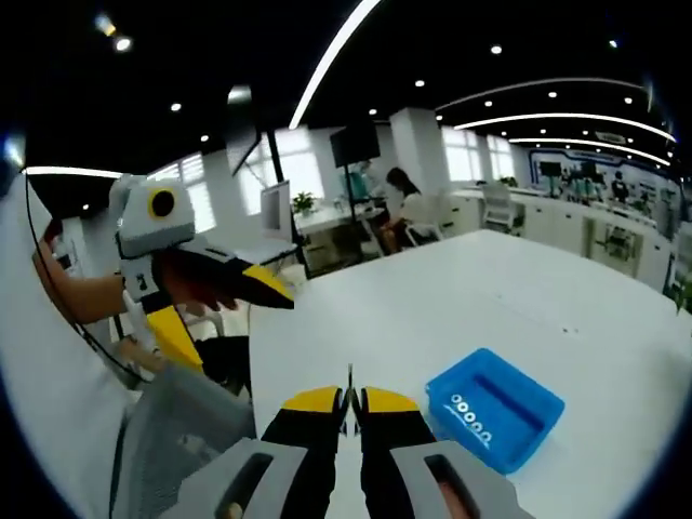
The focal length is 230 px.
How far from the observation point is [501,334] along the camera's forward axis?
371 millimetres

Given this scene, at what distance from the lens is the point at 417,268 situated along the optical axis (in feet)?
2.423

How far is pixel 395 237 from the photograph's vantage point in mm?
2332

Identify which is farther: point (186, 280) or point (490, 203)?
point (490, 203)

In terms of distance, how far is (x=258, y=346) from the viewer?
48.4cm

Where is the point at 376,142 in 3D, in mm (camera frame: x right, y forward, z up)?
(227, 1626, 1103)

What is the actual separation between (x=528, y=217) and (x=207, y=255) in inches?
117.42

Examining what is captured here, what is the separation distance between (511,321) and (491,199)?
2.833 m

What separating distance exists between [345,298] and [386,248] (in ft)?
6.159

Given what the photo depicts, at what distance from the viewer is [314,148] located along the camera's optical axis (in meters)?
4.194

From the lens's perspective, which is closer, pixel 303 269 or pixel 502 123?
pixel 303 269

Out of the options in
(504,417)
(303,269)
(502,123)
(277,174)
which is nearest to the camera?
(504,417)

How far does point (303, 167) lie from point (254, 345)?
4.518 meters

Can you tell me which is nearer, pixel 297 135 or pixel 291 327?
pixel 291 327

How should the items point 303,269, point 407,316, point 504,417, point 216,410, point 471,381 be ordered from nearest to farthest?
point 504,417 < point 216,410 < point 471,381 < point 407,316 < point 303,269

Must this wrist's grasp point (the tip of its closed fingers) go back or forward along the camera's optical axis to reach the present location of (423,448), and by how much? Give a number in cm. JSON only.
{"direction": "back", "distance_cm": 7.4}

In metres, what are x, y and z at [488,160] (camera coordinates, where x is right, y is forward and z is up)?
(3.737, 4.728, 3.140)

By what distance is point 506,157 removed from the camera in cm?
467.6

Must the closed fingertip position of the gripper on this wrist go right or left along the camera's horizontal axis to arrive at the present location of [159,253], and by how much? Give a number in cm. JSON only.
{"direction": "left", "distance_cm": 17.4}

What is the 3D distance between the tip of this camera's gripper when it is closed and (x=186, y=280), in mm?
171

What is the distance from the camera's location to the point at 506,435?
191 millimetres

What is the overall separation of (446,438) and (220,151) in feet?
17.216

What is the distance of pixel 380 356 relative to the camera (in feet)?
1.320

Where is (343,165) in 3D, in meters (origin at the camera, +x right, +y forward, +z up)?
(-0.052, 1.950, 1.035)

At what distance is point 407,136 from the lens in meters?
3.701

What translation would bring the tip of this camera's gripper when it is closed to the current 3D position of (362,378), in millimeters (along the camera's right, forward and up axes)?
(19, 232, -109)

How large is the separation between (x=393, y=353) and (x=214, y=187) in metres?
4.911
